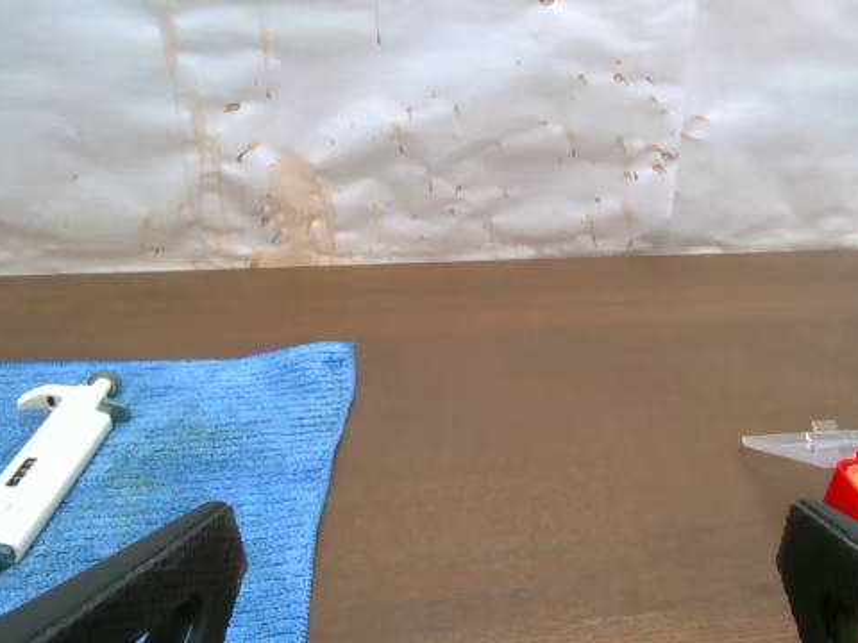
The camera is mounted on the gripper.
(1) Say whether the cloth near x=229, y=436 is less than 20 centimetres from the pincer tips. True or false?
Solution: False
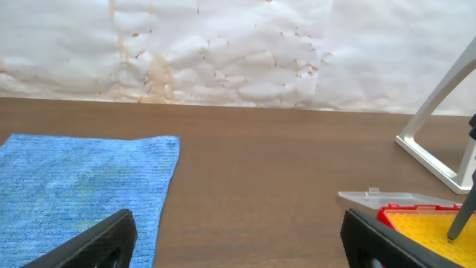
(2) Say whether the cloth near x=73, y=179 is less than 50 centimetres from the pincer tips. True or false?
Solution: True
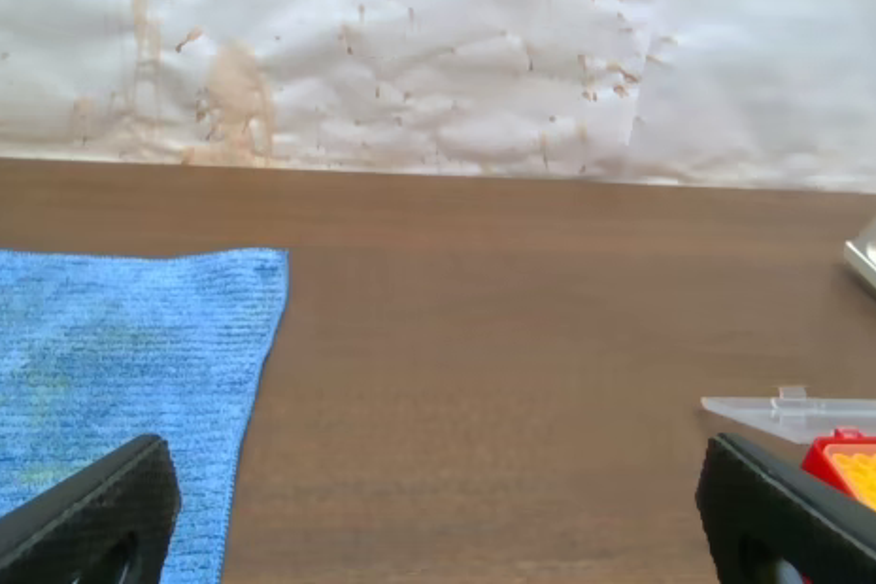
(3) Say whether the cloth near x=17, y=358 is less than 21 centimetres from the pincer tips. True or false?
Solution: False
